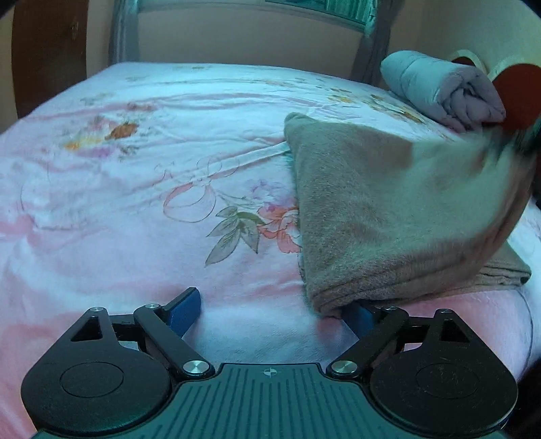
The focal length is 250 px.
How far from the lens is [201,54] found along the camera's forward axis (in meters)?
1.280

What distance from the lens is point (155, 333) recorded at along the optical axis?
7.7 centimetres

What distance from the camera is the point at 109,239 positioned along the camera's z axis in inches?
6.52

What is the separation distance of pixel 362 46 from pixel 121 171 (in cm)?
189.0

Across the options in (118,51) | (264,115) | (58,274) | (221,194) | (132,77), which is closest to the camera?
(58,274)

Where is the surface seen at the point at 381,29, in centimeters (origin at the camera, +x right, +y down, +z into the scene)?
(77.0, -143.4, 120.7)

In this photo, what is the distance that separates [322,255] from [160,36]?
5.817 ft

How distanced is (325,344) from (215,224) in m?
0.116

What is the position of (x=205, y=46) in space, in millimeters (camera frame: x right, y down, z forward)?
(-418, -1199, 1247)

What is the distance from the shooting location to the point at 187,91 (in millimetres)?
503

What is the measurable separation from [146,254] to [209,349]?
0.268 ft

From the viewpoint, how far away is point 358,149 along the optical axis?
21.0cm

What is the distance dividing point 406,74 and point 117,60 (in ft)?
5.268

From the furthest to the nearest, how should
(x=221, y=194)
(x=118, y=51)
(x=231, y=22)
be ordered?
(x=231, y=22), (x=118, y=51), (x=221, y=194)

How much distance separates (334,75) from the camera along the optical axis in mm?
1532

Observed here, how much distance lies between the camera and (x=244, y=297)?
5.74 inches

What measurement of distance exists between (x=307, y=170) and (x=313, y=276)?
0.095 meters

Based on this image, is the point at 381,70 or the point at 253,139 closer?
the point at 253,139

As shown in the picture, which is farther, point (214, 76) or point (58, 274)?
point (214, 76)

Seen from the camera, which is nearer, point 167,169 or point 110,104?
point 167,169

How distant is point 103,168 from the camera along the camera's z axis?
0.783ft

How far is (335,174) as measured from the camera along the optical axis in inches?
7.37

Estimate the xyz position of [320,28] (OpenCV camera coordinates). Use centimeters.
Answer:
(33.1, -140.2, 127.5)
